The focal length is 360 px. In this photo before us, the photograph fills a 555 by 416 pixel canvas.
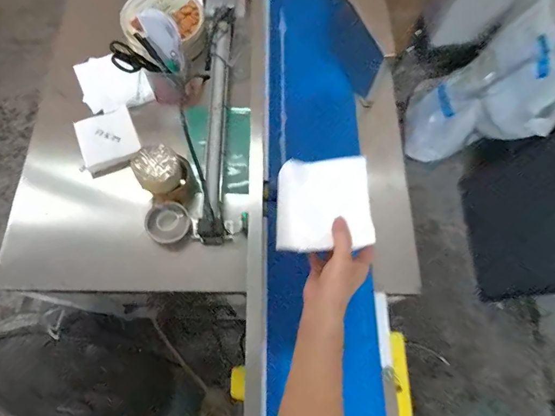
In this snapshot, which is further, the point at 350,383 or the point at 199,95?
the point at 199,95

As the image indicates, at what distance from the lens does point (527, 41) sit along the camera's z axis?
1273mm

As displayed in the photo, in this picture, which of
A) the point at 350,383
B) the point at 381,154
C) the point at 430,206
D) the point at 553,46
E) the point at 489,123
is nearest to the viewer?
the point at 350,383

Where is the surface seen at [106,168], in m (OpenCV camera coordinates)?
(-0.358, -0.083, 0.751)

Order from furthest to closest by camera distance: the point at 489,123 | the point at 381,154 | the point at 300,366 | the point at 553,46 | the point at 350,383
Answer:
the point at 489,123 → the point at 553,46 → the point at 381,154 → the point at 350,383 → the point at 300,366

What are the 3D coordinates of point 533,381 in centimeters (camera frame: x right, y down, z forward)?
(85.5, 58.2, 123.5)

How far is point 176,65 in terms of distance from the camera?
72.1cm

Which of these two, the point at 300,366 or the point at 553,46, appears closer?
the point at 300,366

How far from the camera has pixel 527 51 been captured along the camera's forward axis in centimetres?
127.8

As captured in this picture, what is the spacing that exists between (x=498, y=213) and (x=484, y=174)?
161 millimetres

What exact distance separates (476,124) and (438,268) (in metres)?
0.59

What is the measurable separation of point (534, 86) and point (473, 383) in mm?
1080

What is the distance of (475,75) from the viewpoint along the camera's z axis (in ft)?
4.60

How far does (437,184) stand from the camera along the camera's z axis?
1.58 metres

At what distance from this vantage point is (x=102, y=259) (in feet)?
5.64

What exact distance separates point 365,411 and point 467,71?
1.31 metres

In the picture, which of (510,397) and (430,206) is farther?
(430,206)

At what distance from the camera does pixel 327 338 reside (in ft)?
1.49

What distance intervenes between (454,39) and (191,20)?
1.31m

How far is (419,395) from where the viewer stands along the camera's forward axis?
1473 millimetres

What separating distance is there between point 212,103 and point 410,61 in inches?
52.61

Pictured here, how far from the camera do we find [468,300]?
1.45 meters

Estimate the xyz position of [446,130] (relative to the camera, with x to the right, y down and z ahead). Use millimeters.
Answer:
(673, -311, 1483)
